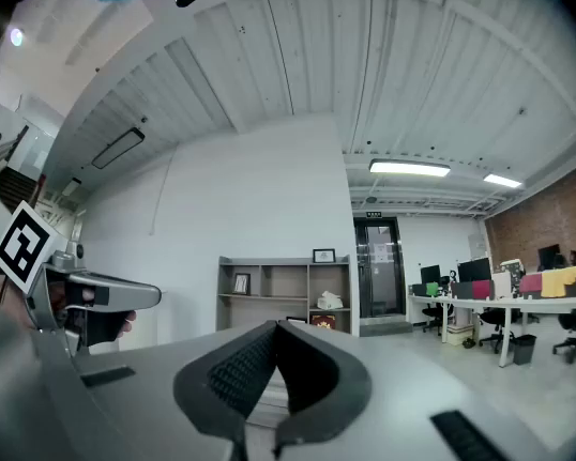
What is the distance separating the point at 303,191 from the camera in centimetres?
126.7

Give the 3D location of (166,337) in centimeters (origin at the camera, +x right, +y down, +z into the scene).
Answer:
(-108.7, 94.5, 104.0)

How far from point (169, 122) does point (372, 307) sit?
4818mm

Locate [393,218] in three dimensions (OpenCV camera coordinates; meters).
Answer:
(2.670, -0.332, 3.727)

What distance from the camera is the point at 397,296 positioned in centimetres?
316.8

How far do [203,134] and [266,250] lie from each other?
177.4 cm

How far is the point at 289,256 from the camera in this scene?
3.691 ft

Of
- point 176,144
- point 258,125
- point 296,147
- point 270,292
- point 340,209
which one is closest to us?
point 270,292

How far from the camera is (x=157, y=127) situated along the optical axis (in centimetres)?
152.0

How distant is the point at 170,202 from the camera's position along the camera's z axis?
1489mm

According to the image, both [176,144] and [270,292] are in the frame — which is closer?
[270,292]

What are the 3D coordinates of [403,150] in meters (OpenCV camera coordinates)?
(1.653, -1.177, 1.961)

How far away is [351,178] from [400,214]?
2.131m

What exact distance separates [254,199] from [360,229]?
3201 mm

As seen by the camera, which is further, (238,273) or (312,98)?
(312,98)

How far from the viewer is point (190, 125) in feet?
5.344

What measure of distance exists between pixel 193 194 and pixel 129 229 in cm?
109.7

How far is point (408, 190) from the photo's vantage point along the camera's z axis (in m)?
2.633

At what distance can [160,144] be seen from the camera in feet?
5.828

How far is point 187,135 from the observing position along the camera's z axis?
5.761 ft

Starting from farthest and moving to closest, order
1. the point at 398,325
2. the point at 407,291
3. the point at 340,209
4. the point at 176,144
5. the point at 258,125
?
the point at 407,291 → the point at 398,325 → the point at 176,144 → the point at 258,125 → the point at 340,209

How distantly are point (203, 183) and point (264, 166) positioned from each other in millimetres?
641

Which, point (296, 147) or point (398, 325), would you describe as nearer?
point (296, 147)
